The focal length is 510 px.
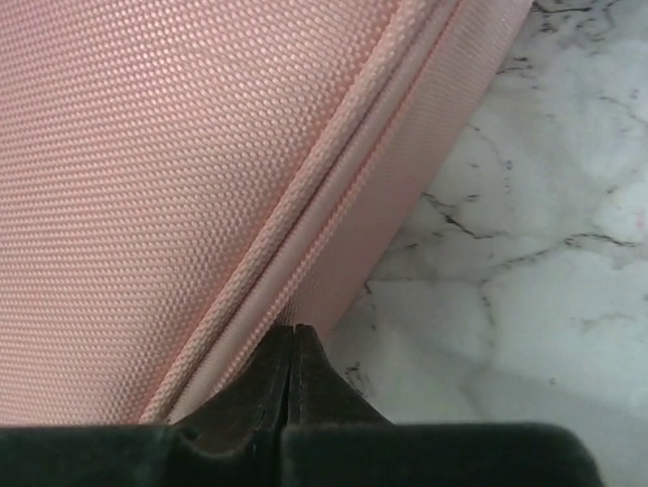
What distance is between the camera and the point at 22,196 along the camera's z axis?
0.128 meters

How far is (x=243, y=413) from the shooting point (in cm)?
8.3

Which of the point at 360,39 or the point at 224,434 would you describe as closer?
the point at 224,434

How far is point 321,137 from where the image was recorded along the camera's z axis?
0.346ft

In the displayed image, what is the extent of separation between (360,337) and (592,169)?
0.311ft

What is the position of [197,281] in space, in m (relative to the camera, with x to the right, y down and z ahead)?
(-0.028, 0.009, 0.114)

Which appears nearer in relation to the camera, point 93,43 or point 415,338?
point 93,43

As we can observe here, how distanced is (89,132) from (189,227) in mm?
35

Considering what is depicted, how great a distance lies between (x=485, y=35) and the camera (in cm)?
13.9

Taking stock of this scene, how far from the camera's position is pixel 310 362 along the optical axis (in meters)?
0.109

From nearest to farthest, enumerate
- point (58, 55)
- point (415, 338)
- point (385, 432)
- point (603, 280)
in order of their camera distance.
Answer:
1. point (385, 432)
2. point (58, 55)
3. point (603, 280)
4. point (415, 338)

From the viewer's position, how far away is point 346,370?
0.193 m

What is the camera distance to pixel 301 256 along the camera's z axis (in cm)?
11.3

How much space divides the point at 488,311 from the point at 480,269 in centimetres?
1.4

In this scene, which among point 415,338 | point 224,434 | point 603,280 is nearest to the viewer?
point 224,434

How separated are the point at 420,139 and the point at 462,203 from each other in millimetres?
38

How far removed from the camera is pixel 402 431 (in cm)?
3.3

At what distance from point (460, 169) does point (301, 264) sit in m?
0.081

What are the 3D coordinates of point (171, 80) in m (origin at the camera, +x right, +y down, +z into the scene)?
(-0.033, -0.036, 0.113)

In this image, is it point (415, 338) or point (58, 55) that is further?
point (415, 338)

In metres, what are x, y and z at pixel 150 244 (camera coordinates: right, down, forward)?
(-0.039, 0.000, 0.115)

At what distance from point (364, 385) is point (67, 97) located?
13.5 centimetres

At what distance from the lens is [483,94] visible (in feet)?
0.546
